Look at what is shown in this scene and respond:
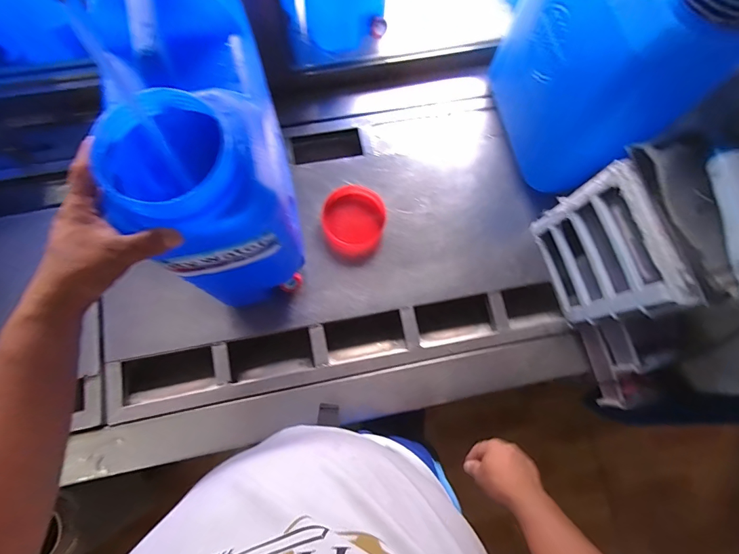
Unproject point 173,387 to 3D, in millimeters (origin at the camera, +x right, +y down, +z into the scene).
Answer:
(-361, 205, 725)

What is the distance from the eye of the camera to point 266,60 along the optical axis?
74.5 cm

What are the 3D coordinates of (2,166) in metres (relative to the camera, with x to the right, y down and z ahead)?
(-0.748, -0.226, 0.800)

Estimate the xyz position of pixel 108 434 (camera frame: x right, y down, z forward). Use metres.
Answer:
(-0.436, 0.264, 0.657)

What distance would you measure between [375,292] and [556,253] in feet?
1.175

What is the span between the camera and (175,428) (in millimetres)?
695

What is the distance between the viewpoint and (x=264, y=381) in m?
0.705

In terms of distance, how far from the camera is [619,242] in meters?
0.591

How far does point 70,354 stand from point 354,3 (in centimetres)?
82.3

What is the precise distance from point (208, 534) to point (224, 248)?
10.32 inches

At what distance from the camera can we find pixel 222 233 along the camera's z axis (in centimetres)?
39.1

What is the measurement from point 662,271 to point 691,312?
0.598ft

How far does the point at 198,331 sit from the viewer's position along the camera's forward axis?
2.427 ft

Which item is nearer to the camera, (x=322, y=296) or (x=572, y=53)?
(x=572, y=53)

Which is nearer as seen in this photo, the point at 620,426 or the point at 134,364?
the point at 134,364

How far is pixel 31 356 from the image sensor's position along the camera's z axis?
307 millimetres

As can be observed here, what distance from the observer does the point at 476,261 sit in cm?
77.3

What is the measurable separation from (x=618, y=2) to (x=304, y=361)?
72.0 cm

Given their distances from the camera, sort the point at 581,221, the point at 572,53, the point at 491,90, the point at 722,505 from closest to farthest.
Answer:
the point at 572,53 → the point at 581,221 → the point at 491,90 → the point at 722,505

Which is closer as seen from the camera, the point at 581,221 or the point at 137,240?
the point at 137,240

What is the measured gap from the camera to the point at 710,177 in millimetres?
523

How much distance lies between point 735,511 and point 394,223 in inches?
56.11

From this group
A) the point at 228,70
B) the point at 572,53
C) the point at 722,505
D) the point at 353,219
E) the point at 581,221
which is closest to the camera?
the point at 228,70
